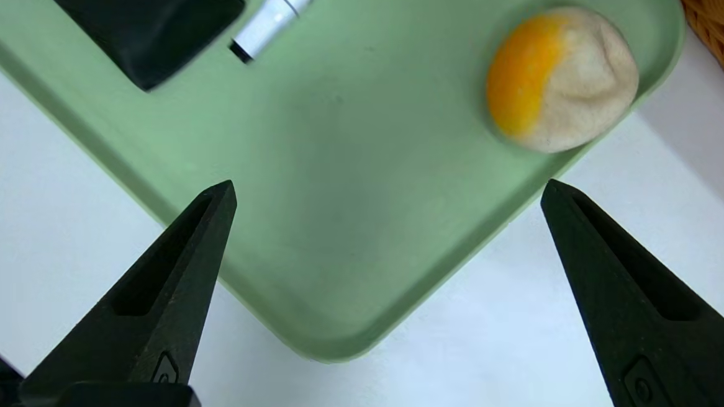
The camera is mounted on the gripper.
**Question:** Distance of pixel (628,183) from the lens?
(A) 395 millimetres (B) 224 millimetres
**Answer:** (B)

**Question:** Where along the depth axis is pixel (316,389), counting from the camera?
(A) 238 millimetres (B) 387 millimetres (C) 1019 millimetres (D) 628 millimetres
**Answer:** (A)

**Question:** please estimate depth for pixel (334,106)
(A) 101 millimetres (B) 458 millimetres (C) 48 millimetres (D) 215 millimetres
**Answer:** (D)

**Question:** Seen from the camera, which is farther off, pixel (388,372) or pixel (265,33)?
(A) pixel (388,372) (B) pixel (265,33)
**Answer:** (A)

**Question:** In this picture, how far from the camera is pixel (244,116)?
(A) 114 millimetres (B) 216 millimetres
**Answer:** (B)

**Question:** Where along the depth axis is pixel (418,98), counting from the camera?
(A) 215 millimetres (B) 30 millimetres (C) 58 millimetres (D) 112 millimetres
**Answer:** (A)

